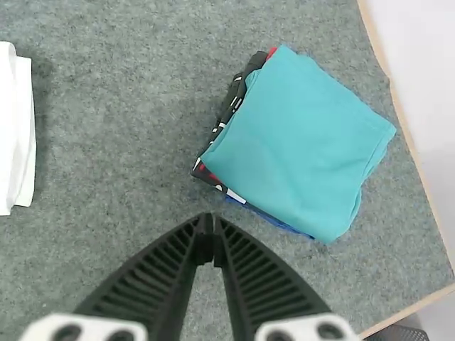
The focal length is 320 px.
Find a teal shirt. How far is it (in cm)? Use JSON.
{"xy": [303, 141], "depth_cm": 30.6}
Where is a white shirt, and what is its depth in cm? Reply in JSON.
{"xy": [16, 127], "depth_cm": 27.2}
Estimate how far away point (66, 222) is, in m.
0.283
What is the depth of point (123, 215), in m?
0.301
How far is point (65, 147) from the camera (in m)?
0.296
